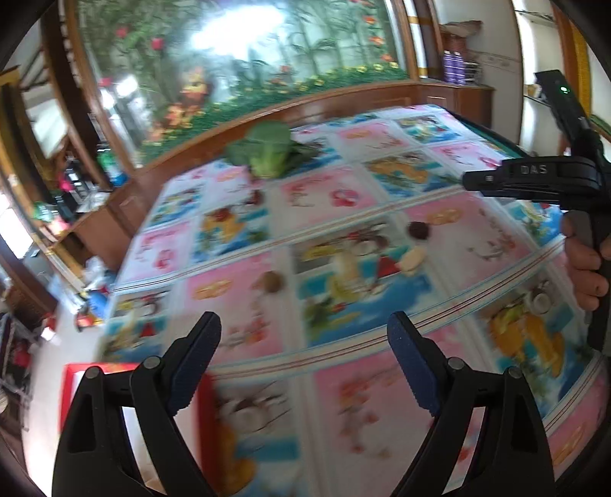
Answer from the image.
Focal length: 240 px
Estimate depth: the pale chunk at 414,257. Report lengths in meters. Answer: 0.190 meters
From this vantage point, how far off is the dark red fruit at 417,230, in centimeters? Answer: 22.3 centimeters
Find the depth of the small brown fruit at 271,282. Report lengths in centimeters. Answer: 22.4 centimeters
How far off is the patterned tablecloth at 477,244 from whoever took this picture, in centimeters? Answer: 20.2 centimeters
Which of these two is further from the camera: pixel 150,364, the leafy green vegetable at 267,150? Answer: the leafy green vegetable at 267,150
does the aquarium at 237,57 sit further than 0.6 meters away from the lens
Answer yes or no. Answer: yes
